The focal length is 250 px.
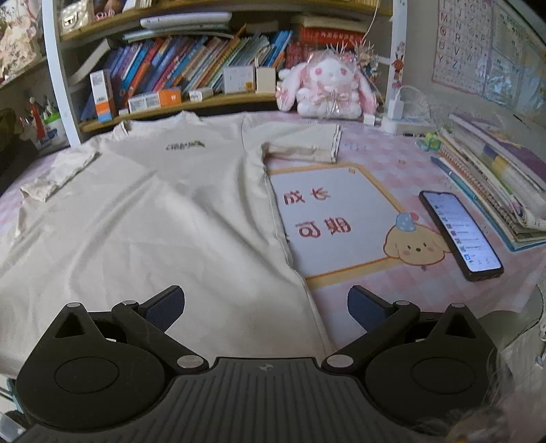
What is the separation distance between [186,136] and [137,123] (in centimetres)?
19.0

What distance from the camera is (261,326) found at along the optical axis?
0.191 meters

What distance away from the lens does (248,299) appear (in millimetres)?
210

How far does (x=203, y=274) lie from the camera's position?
0.753 feet

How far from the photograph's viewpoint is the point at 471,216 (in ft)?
0.891

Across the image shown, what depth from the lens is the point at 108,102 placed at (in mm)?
516

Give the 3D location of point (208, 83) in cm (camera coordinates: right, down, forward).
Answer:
(-15.1, -39.4, 61.0)

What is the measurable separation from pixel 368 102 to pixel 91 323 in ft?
2.112

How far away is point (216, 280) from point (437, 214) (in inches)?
11.08

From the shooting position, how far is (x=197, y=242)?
0.853ft

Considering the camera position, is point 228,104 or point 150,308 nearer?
point 150,308

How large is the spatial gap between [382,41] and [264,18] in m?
0.354

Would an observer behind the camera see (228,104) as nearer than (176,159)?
No

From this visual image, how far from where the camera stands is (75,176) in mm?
395

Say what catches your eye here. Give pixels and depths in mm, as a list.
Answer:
- plush rabbit (327, 88): 510 mm
- cream T-shirt (154, 211): 299 mm
- printed mat (341, 217): 290 mm
- pink checked tablecloth (392, 163): 397 mm
- phone (460, 232): 249 mm

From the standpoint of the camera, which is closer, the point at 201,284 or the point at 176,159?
the point at 201,284

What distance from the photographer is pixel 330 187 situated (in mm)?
338

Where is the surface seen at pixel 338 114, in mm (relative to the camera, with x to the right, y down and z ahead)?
(174, -262, 534)
